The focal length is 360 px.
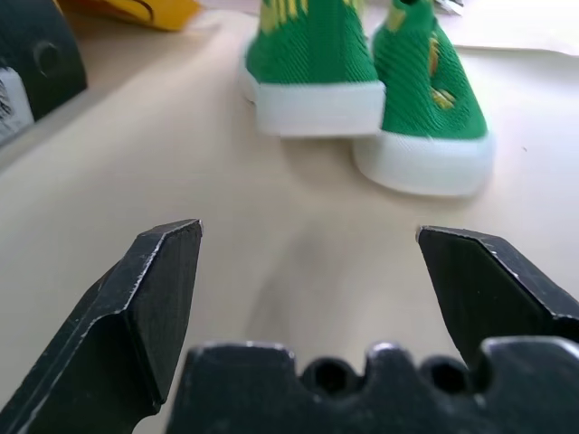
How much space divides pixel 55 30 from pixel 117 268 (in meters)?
0.226

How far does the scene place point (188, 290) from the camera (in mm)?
88

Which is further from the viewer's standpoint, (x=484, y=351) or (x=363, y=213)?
(x=363, y=213)

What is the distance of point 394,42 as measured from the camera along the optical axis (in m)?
0.162

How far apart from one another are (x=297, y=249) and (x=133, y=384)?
10.0 cm

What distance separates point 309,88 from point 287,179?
5.4 cm

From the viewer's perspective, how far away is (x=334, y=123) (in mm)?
146

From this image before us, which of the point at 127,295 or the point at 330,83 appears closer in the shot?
the point at 127,295

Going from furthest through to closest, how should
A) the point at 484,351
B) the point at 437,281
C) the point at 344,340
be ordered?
the point at 344,340, the point at 437,281, the point at 484,351

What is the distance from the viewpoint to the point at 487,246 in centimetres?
7.3

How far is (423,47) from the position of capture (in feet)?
0.526

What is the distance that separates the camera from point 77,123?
0.224 meters

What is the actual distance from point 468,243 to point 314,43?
0.345 ft

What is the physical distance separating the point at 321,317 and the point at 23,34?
227 millimetres

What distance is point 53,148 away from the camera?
0.680 feet

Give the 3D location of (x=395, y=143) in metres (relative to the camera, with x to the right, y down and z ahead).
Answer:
(0.051, -0.034, 0.163)

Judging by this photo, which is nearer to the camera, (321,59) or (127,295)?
(127,295)

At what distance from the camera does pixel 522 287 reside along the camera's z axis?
6.3cm

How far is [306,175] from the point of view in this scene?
188 millimetres

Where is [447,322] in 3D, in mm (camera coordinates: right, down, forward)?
(40, 26, 88)

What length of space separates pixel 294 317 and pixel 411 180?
0.282 feet

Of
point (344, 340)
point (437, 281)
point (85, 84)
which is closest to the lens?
point (437, 281)

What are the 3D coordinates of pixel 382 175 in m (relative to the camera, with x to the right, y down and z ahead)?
(0.047, -0.020, 0.173)
